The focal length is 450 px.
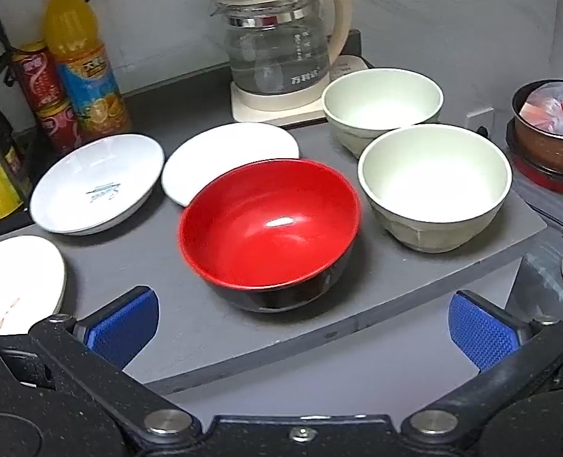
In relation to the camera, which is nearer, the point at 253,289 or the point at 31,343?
the point at 31,343

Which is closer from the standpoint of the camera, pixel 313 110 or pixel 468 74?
pixel 313 110

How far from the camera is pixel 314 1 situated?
0.51 meters

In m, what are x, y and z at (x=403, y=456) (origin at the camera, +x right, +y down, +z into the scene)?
(0.015, 0.030, 0.052)

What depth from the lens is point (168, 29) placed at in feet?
2.10

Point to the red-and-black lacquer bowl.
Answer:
(269, 231)

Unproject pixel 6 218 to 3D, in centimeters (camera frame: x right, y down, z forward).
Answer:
(-37.1, -0.5, 53.1)

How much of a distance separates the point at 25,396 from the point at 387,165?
0.42 metres

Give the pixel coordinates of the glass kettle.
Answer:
(278,50)

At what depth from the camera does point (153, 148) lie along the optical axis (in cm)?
58.0

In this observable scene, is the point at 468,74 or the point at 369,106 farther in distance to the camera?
the point at 468,74

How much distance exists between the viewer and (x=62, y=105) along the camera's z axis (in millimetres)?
602

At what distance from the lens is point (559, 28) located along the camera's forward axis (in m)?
0.84

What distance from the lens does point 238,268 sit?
1.397 ft

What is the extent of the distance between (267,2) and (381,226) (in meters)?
0.29

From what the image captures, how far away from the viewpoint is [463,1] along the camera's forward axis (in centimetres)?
75.4

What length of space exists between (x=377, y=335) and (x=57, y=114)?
53.4cm

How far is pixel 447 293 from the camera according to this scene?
0.43 m

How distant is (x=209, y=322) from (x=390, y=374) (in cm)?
20.8
